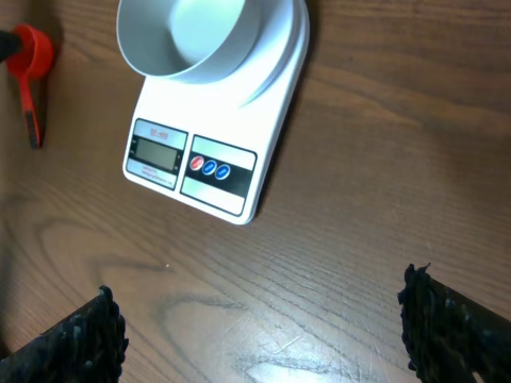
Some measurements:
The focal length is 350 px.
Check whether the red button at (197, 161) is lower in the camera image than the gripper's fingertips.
No.

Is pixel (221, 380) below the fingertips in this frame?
Yes.

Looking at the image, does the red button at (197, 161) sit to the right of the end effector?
no

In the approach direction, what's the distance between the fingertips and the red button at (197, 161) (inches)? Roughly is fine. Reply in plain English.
About 9 inches.

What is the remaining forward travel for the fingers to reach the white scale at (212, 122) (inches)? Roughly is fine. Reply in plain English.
9 inches from the fingertips.

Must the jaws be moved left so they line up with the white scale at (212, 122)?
yes

